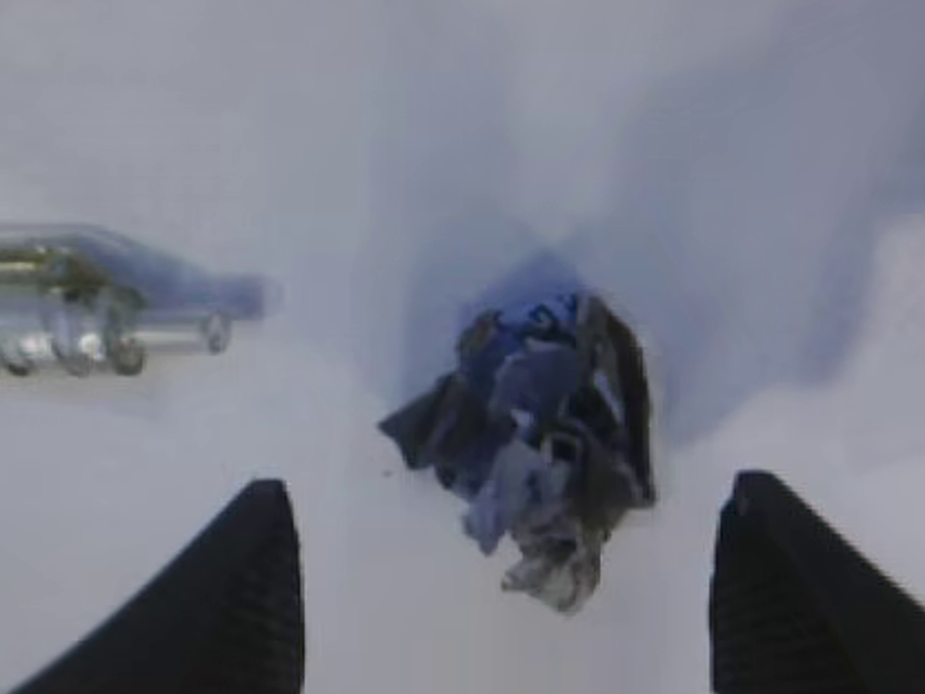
lateral delta fingertips to the small paper wad
No need to be exact. Answer in a sentence.
Compared with the fingertips, the small paper wad sits off to the side by 4 millimetres to the right.
